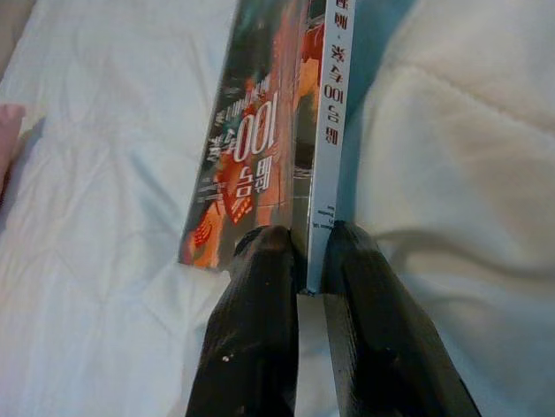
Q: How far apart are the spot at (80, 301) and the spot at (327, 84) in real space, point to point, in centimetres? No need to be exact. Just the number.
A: 20
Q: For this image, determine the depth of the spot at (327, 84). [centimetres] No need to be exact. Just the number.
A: 10
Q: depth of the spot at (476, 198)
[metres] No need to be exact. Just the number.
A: 0.09
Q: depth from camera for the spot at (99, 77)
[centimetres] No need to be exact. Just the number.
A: 37
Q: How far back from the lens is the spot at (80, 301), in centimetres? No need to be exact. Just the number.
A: 22
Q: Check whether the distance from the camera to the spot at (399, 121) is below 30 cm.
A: Yep
